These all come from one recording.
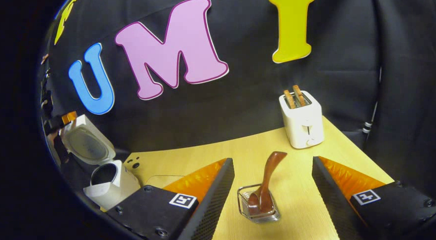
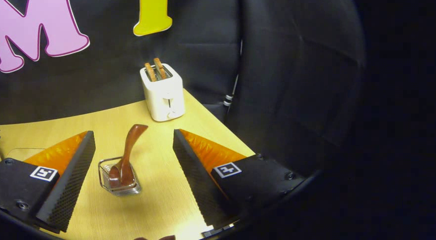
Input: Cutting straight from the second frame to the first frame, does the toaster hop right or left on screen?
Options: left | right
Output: right
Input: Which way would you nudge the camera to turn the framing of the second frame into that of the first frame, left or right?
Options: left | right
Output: left
